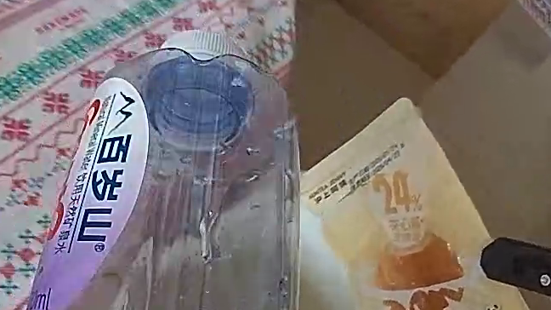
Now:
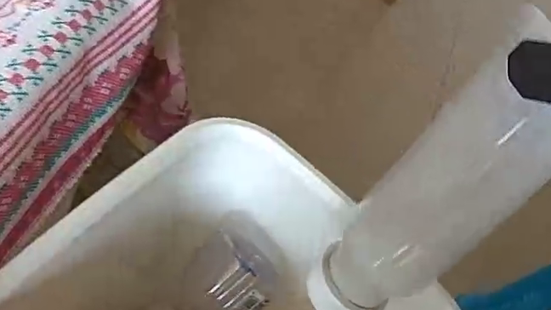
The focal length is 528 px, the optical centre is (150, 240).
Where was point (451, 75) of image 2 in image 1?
[477, 155]
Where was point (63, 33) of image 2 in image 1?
hidden
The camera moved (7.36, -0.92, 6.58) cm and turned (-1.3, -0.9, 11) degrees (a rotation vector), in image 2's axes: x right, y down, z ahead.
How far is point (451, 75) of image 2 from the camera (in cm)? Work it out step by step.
Match in image 1: (477, 155)
Lens distortion: too large to triangulate
Estimated depth ≈ 89.8 cm
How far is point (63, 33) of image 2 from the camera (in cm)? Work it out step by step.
Match in image 1: hidden, so can't triangulate
Estimated depth ≈ 23.6 cm
